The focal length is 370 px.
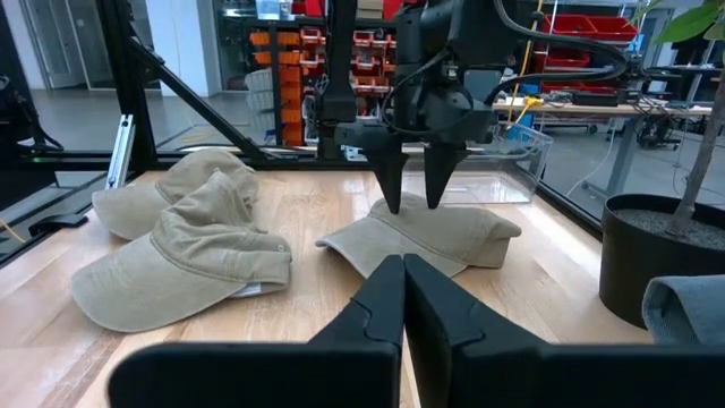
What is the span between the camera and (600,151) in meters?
3.648

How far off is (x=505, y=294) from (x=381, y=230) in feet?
0.472

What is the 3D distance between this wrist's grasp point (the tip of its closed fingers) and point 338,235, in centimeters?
28.1

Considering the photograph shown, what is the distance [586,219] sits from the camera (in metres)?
0.518

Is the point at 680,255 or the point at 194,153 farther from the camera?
the point at 194,153

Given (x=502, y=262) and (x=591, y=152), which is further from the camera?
(x=591, y=152)

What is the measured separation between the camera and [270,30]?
223.7 centimetres

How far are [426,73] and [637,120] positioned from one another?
2.714 meters

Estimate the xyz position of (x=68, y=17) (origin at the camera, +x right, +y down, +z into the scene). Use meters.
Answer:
(-3.572, -2.273, 4.382)

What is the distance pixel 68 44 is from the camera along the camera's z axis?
14.624 ft

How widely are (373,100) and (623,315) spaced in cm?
204.9

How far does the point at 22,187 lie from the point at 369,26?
2.497 metres

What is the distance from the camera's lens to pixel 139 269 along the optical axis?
33.5 centimetres

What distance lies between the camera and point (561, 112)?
2.191 meters

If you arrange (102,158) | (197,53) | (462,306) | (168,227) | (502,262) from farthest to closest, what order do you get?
(197,53) → (102,158) → (502,262) → (168,227) → (462,306)

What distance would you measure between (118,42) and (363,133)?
0.520 metres

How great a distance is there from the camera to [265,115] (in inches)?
100.29

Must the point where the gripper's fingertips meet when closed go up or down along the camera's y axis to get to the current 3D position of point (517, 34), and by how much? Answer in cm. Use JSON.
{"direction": "up", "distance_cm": 15.9}

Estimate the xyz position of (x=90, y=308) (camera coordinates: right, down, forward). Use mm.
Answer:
(-235, 87, 310)

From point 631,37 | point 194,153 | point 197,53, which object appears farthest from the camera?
point 197,53

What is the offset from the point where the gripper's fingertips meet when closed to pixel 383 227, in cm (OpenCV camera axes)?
(0.9, 0.4, 29.7)

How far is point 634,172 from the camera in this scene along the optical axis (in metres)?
3.040

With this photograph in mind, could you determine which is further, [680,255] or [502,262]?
[502,262]

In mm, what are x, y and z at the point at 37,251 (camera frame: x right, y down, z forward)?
(-388, 52, 431)

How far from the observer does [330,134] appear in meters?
0.705

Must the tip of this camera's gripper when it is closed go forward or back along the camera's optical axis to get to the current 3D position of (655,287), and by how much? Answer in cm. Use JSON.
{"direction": "forward", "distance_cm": 10.1}

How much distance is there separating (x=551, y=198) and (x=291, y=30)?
84.43 inches
